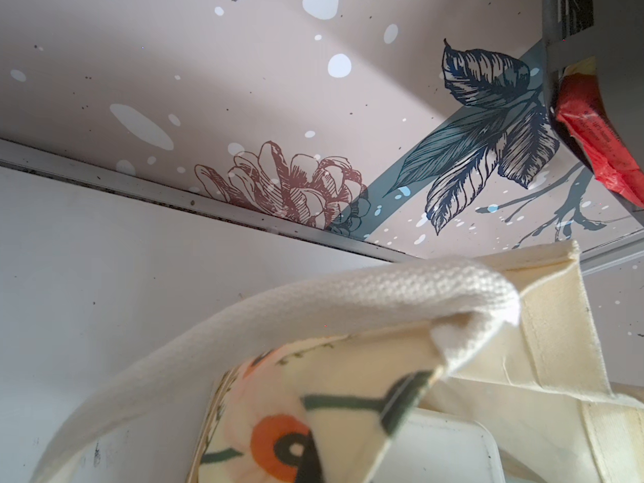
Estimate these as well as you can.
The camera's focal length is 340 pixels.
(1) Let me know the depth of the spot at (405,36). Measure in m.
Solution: I'd estimate 0.307 meters.
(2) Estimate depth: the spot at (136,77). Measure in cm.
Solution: Looks like 30.0 centimeters.
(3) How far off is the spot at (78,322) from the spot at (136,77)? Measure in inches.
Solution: Around 7.8 inches, point to point.
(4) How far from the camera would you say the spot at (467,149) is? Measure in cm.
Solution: Its depth is about 45.2 centimeters.
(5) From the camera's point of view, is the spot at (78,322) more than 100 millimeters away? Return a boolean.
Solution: true
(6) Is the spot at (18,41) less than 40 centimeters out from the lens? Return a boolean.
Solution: true
